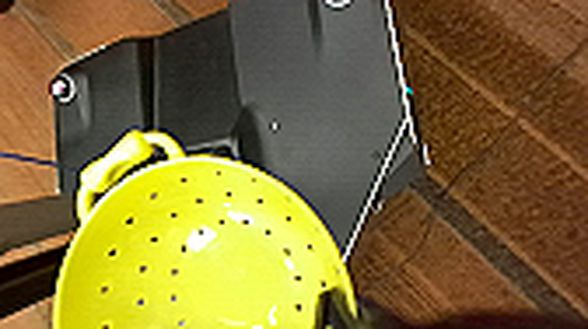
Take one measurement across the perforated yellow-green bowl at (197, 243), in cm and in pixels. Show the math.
True size ≈ 11.5 cm
Opposite edges: (75, 243), (334, 243)
Apparent size = 334 - 75 = 259 px
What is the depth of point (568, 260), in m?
0.599
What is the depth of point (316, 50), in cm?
43.5
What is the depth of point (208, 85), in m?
0.518
